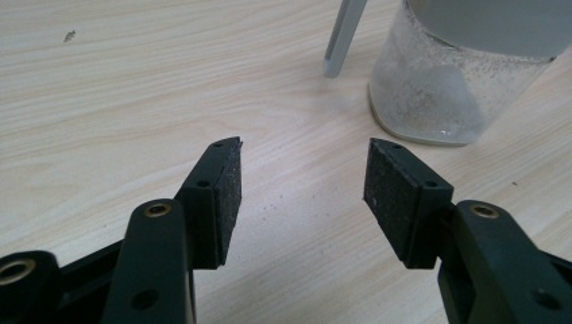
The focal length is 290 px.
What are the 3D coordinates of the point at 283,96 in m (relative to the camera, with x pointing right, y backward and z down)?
(-0.002, -0.204, -0.046)

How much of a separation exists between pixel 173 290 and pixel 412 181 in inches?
2.52

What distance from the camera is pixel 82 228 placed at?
13.8 centimetres

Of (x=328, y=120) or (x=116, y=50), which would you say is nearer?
(x=328, y=120)

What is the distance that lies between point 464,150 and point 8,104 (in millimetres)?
287

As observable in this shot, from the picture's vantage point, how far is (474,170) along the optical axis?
0.586 feet

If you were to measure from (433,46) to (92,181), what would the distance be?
0.191 m

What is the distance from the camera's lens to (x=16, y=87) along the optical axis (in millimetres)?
188

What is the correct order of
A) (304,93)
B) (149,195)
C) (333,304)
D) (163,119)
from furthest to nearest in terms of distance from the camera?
(304,93)
(163,119)
(149,195)
(333,304)

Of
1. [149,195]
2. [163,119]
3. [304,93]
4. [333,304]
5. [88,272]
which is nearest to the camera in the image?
[88,272]

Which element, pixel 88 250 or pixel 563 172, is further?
pixel 563 172

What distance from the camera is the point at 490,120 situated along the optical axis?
17.7 cm

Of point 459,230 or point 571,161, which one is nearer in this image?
point 459,230

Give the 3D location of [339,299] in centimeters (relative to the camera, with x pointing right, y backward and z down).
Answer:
(2.4, -13.0, 6.1)

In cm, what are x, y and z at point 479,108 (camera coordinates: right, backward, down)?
(11.0, -16.6, -3.1)

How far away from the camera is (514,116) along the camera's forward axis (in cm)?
21.2

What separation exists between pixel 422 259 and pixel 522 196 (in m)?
0.134

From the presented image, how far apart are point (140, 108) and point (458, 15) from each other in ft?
0.597

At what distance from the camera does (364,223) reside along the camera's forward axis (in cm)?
15.2

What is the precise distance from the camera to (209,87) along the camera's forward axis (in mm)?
203

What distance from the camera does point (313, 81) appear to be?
0.216 meters

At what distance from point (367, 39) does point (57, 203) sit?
25.2 cm

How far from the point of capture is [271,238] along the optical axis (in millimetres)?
144
